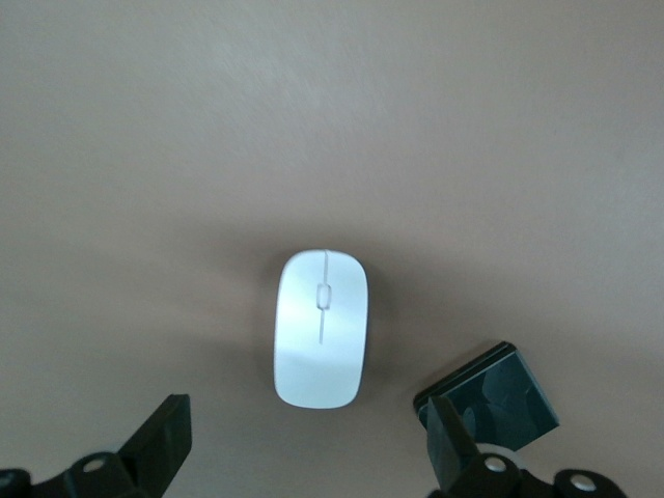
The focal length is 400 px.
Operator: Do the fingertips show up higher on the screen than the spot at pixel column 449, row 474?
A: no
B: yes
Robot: B
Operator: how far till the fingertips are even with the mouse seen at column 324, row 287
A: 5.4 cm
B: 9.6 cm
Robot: B
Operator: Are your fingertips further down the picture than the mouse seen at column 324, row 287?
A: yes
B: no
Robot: A
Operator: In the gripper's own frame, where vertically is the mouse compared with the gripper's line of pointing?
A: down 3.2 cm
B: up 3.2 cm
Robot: B
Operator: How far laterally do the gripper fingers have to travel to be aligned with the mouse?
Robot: Right 0.3 cm
